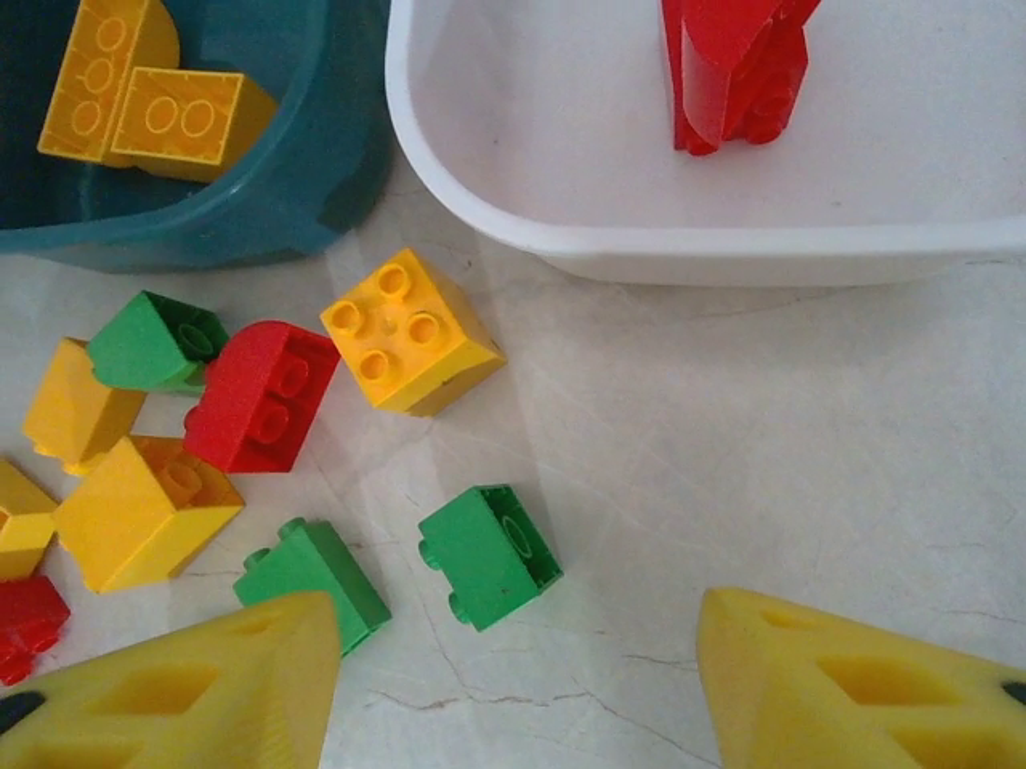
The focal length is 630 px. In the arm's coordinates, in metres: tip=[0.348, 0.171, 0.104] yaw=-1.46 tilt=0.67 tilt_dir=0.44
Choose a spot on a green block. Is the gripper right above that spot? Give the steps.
Green block: at (483, 540)
Where the gripper would land: (594, 561)
Offset right in the image ≈ -0.023 m
Offset up in the image ≈ 0.008 m
Image right, in the arm's axes = (cos(yaw), sin(yaw)) = (cos(-1.46), sin(-1.46)) = (0.111, -0.994)
Image up, in the arm's axes = (-sin(yaw), cos(yaw)) = (0.994, 0.111)
Move = offset right · image right + offset up · image up = -0.023 · (0.111, -0.994) + 0.008 · (0.994, 0.111) = (0.005, 0.024) m
Goal = tip + move = (0.348, 0.171) + (0.005, 0.024) = (0.353, 0.195) m
Distance to move = √(0.005² + 0.024²) = 0.025 m
Lined up (within 0.02 m)? 0.025 ≥ 0.02, so no
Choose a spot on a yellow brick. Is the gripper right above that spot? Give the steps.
Yellow brick: at (414, 345)
Where the gripper would land: (594, 561)
Offset right in the image ≈ -0.038 m
Offset up in the image ≈ 0.057 m
Image right, in the arm's axes = (cos(yaw), sin(yaw)) = (cos(-1.46), sin(-1.46)) = (0.111, -0.994)
Image up, in the arm's axes = (-sin(yaw), cos(yaw)) = (0.994, 0.111)
Move = offset right · image right + offset up · image up = -0.038 · (0.111, -0.994) + 0.057 · (0.994, 0.111) = (0.052, 0.044) m
Goal = tip + move = (0.348, 0.171) + (0.052, 0.044) = (0.400, 0.215) m
Distance to move = √(0.052² + 0.044²) = 0.068 m
Lined up (within 0.02 m)? 0.068 ≥ 0.02, so no
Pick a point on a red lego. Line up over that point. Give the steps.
Red lego: at (250, 420)
Where the gripper would land: (594, 561)
Offset right in the image ≈ -0.094 m
Offset up in the image ≈ 0.041 m
Image right, in the arm's axes = (cos(yaw), sin(yaw)) = (cos(-1.46), sin(-1.46)) = (0.111, -0.994)
Image up, in the arm's axes = (-sin(yaw), cos(yaw)) = (0.994, 0.111)
Move = offset right · image right + offset up · image up = -0.094 · (0.111, -0.994) + 0.041 · (0.994, 0.111) = (0.030, 0.098) m
Goal = tip + move = (0.348, 0.171) + (0.030, 0.098) = (0.378, 0.269) m
Distance to move = √(0.030² + 0.098²) = 0.102 m
Already lined up (within 0.02 m)? 0.102 ≥ 0.02, so no
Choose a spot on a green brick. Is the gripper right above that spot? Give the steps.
Green brick: at (157, 345)
Where the gripper would land: (594, 561)
Offset right in the image ≈ -0.129 m
Offset up in the image ≈ 0.066 m
Image right, in the arm's axes = (cos(yaw), sin(yaw)) = (cos(-1.46), sin(-1.46)) = (0.111, -0.994)
Image up, in the arm's axes = (-sin(yaw), cos(yaw)) = (0.994, 0.111)
Move = offset right · image right + offset up · image up = -0.129 · (0.111, -0.994) + 0.066 · (0.994, 0.111) = (0.051, 0.136) m
Goal = tip + move = (0.348, 0.171) + (0.051, 0.136) = (0.399, 0.307) m
Distance to move = √(0.051² + 0.136²) = 0.145 m
Lined up (within 0.02 m)? 0.145 ≥ 0.02, so no
